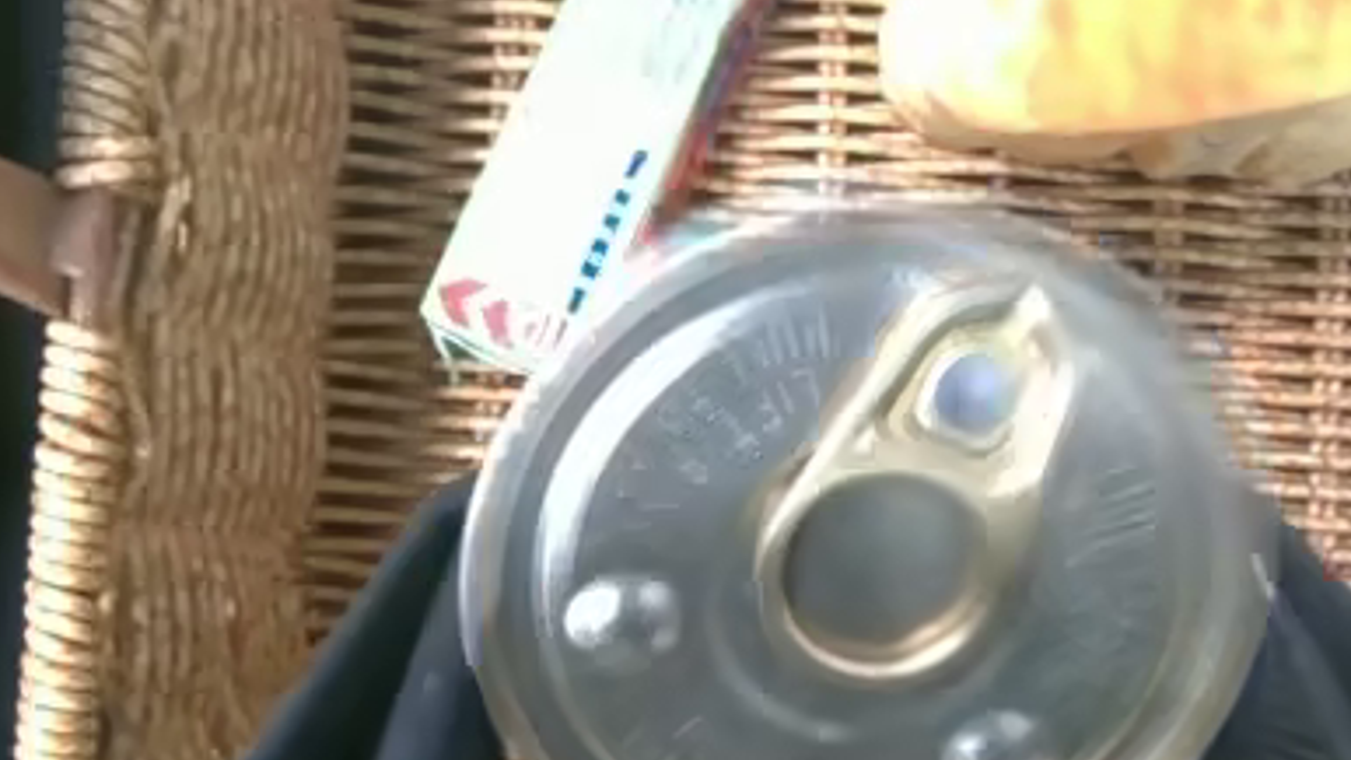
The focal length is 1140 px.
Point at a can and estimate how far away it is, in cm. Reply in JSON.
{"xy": [862, 565], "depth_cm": 9.3}
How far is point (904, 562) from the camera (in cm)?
9.3
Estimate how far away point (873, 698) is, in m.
0.096
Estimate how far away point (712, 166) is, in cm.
19.9
